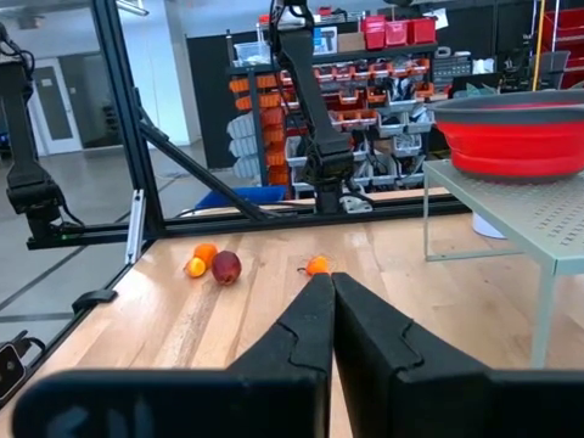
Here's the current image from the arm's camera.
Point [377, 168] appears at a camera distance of 247.0 centimetres.
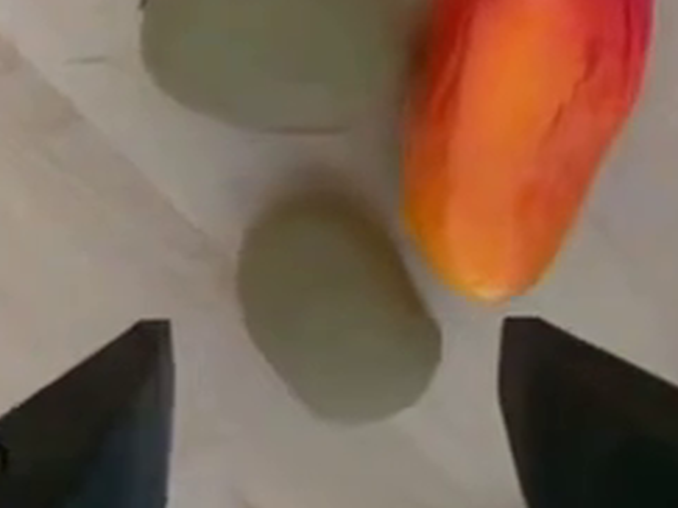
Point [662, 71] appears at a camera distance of 28.9 centimetres.
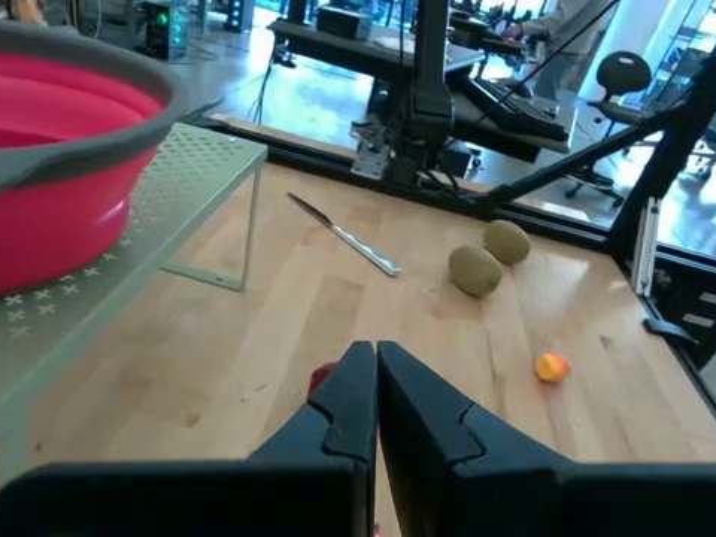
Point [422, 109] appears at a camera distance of 73.4 centimetres.
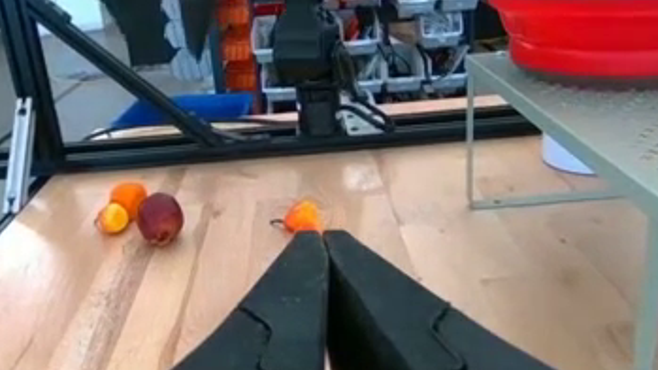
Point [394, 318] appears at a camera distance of 7.3 centimetres.
